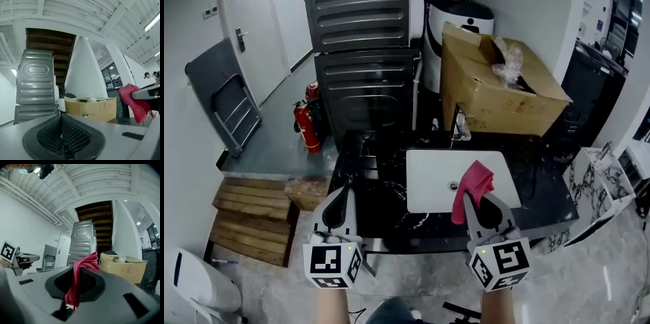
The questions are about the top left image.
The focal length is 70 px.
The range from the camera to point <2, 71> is 152 centimeters.
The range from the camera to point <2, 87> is 154 centimeters.
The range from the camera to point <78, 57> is 184 centimeters.
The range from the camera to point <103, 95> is 115 centimeters.
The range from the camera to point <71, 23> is 126 centimeters.
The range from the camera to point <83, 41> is 163 centimeters.
